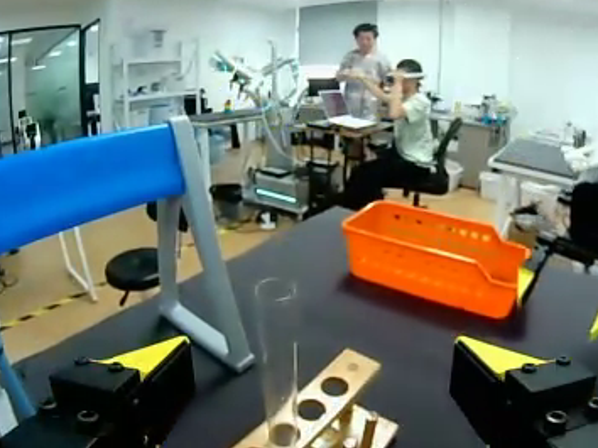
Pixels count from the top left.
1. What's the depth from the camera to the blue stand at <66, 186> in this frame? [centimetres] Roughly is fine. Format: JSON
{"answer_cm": 24}
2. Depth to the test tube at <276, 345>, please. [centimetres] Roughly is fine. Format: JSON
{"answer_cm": 18}
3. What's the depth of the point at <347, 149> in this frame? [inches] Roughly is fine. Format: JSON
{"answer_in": 120}
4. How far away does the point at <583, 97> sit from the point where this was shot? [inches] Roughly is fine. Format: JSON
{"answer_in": 139}
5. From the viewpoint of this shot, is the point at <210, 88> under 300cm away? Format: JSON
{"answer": false}
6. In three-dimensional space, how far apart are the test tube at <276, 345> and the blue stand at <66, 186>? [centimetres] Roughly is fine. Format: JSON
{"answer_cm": 21}
